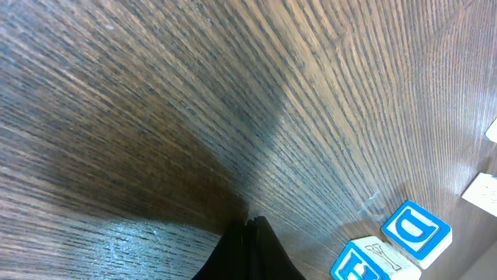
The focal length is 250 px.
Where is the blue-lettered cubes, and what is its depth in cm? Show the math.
Pixel: (415, 229)
Edge pixels: (403, 248), (433, 215)
Span in pixels = sqrt((433 - 403)^2 + (248 - 215)^2) = 45 px
Actual span: about 3.0 cm
Depth = focal length * actual span / span in pixels = 250 * 3.0 / 45 = 16.7 cm
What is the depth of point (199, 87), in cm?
6.3
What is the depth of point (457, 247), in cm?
40.6
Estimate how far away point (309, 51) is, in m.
0.075
